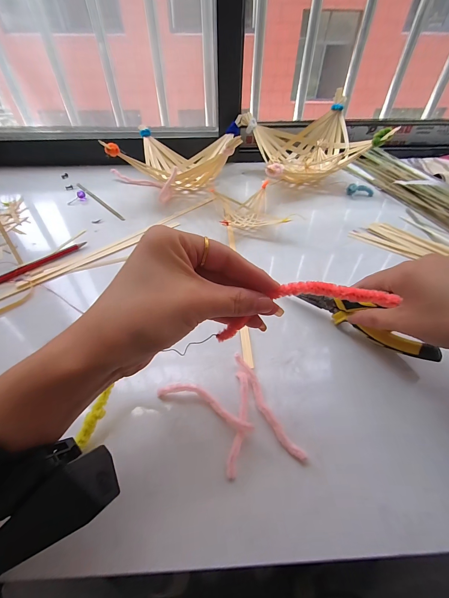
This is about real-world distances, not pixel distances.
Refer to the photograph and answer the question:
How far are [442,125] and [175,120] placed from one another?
2.058 ft

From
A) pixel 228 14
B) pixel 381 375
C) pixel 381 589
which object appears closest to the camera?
pixel 381 375

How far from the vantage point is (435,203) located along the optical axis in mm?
456

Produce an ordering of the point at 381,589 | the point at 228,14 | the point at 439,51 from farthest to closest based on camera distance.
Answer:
the point at 439,51, the point at 228,14, the point at 381,589

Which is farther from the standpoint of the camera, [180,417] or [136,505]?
[180,417]

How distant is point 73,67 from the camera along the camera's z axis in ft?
1.909

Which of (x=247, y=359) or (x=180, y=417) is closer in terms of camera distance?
(x=180, y=417)

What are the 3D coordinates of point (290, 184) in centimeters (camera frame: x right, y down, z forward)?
(12.9, -22.6, 52.5)

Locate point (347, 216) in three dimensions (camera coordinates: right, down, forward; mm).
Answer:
(204, -137, 442)

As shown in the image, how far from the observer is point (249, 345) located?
0.267 meters

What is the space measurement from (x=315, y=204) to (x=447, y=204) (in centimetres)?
21.5

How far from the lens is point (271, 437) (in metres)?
0.208

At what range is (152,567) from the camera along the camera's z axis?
0.522 ft

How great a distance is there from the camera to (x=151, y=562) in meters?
0.160

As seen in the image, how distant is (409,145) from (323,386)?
2.358ft

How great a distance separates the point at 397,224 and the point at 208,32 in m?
0.538

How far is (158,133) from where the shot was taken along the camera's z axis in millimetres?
555

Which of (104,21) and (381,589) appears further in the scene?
(104,21)

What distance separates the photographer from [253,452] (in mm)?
202

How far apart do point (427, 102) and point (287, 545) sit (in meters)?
0.922

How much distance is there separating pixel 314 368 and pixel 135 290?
18.7cm

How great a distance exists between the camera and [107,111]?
636mm

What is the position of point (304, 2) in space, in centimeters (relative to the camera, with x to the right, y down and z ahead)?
(16.2, -59.8, 53.6)
